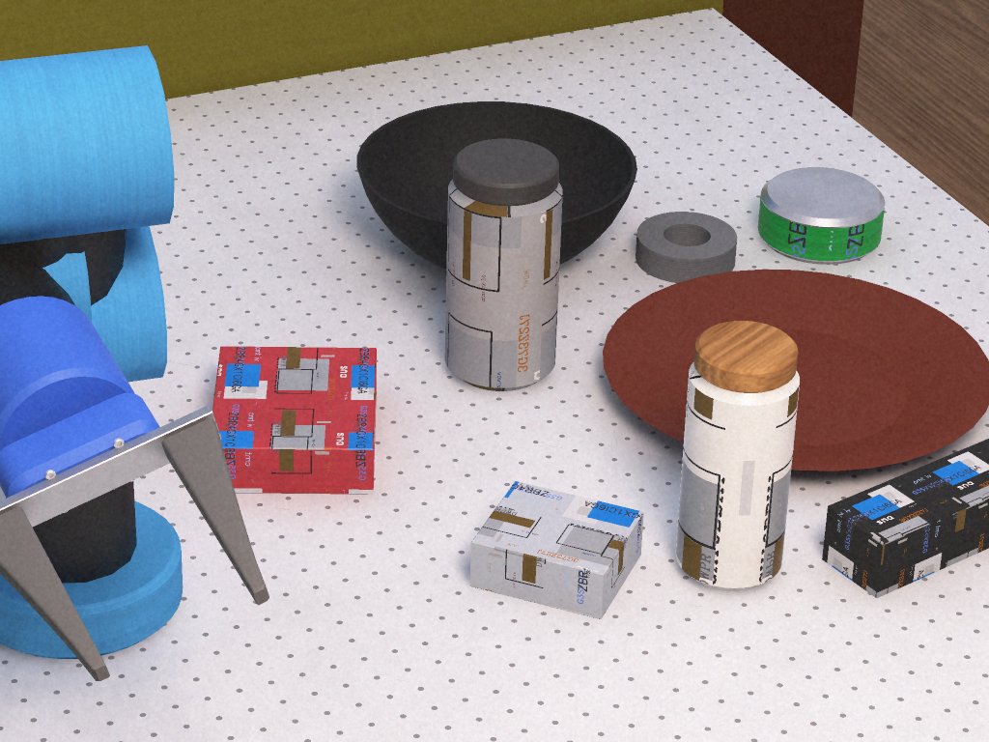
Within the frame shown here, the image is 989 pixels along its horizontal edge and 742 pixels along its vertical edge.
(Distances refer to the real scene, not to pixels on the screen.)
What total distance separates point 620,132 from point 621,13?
0.203 m

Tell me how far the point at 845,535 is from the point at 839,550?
0.040 feet

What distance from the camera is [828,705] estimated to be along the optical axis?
145.9cm

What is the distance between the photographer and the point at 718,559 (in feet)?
5.017

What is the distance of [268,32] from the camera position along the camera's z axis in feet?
6.827

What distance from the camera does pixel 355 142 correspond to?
79.27 inches

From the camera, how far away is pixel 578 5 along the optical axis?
2187 mm

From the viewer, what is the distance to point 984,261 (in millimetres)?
1883

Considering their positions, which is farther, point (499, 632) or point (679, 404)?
point (679, 404)

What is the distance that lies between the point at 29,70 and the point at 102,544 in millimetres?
285

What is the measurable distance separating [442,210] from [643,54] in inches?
12.69

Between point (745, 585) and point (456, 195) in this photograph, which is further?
point (456, 195)

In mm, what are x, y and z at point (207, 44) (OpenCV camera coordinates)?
(-215, -244, 2064)

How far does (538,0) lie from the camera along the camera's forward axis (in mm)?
2169

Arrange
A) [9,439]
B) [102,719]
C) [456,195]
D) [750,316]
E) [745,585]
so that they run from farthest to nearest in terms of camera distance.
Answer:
[750,316], [456,195], [745,585], [102,719], [9,439]

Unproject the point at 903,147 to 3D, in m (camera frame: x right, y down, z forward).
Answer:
(0.568, -0.310, 3.823)

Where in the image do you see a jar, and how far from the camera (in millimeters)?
(502, 264), 1668 millimeters

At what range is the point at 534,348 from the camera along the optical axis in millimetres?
1706

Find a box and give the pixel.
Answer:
[556, 550]
